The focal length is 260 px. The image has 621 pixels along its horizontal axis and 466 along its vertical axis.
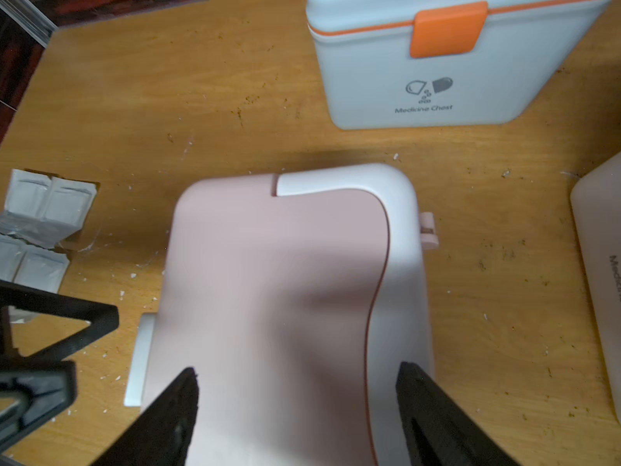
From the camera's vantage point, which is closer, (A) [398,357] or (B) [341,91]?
(A) [398,357]

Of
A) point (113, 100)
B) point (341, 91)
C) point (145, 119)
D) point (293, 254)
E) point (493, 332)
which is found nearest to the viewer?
point (293, 254)

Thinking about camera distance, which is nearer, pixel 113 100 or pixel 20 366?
pixel 20 366

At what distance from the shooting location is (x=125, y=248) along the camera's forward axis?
1.141 ft

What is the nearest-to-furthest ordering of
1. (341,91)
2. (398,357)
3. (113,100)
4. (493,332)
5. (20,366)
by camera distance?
(20,366) → (398,357) → (493,332) → (341,91) → (113,100)

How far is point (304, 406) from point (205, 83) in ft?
1.456

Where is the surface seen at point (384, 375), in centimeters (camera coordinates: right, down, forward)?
(3.3, 6.1, 12.2)

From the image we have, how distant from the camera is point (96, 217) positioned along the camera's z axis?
373 mm

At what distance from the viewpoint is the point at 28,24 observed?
55.1cm

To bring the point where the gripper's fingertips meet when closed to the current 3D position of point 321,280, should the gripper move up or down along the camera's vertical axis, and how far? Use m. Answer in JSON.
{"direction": "up", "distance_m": 0.027}

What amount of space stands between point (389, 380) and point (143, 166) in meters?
0.423

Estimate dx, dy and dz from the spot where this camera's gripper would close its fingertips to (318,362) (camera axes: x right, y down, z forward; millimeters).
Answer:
(9, 9, 33)

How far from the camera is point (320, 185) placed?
15.3cm

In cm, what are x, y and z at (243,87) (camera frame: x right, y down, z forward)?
(-10.2, -20.5, 38.6)

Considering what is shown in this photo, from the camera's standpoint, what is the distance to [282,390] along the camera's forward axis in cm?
12.8

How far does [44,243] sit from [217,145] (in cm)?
28.8

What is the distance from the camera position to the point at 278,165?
33.8 cm

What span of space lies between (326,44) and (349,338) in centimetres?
22.3

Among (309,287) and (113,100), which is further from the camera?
(113,100)

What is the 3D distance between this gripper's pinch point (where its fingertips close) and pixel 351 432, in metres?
0.046

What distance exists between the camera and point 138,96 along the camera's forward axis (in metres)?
0.429

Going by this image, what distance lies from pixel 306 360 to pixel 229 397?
4.4cm

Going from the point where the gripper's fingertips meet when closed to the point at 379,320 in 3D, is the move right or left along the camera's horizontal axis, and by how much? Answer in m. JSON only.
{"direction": "right", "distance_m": 0.038}

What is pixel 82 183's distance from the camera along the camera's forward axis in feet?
1.290

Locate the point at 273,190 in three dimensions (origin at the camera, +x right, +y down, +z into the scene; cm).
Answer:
(-2.3, -2.4, 15.9)

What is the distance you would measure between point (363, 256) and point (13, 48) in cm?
89.7

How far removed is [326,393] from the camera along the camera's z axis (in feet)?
0.406
